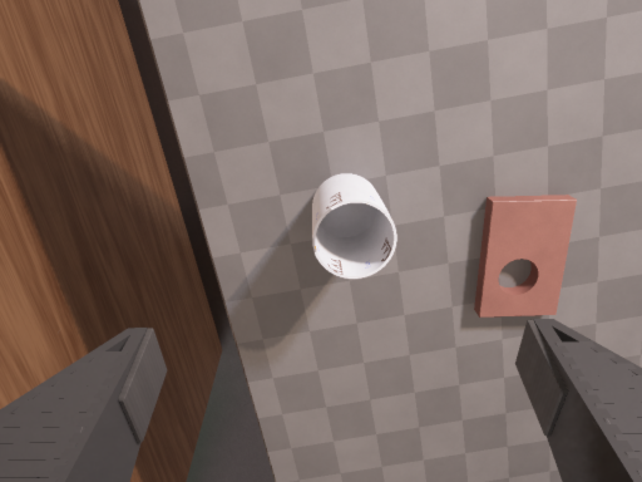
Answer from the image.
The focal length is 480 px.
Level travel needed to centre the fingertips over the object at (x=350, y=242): 5.3 cm
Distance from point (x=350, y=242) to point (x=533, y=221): 14.4 cm
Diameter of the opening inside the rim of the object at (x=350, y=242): 5.1 cm
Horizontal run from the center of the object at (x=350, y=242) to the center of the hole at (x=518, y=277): 15.3 cm
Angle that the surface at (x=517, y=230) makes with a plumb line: 90°
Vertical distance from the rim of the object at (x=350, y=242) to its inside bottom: 7.1 cm
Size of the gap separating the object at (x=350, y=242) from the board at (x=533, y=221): 8.6 cm
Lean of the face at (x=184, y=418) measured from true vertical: 0°
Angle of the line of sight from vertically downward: 21°
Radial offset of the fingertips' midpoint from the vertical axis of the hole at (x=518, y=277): 19.6 cm
